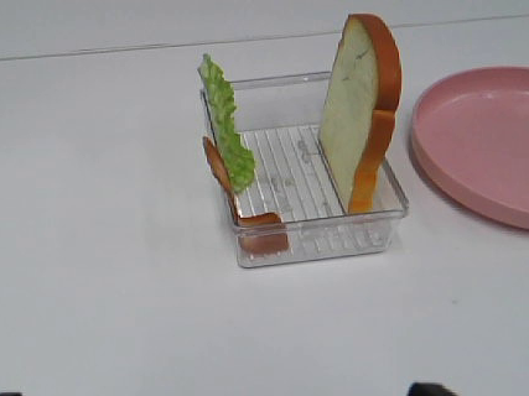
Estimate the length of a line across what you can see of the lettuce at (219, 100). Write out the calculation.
Actual size ≈ 11.3 cm
Opposite edges: (205, 54), (246, 185)
Apparent size = √((246 - 205)² + (185 - 54)²) = 137 px
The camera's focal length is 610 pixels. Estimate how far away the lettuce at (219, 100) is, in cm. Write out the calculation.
Distance from the camera = focal length × actual size / apparent size = 610 × 11.3 / 137 = 50.3 cm
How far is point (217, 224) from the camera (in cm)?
51.0
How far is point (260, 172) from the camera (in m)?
0.553
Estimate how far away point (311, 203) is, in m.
0.526
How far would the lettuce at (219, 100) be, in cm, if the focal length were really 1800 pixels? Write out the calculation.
Distance from the camera = focal length × actual size / apparent size = 1800 × 11.3 / 137 = 148.5 cm
